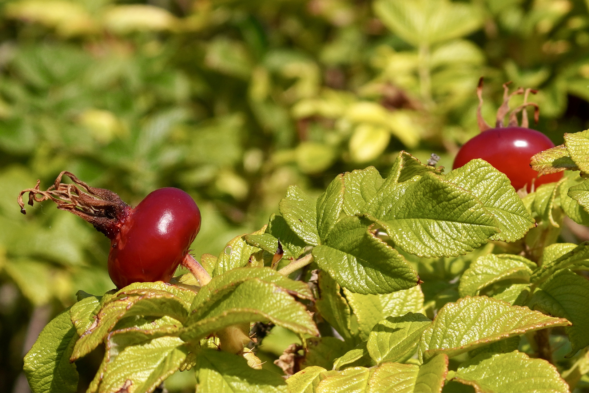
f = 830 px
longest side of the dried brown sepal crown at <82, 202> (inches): 1.0
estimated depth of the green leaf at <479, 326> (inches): 7.1
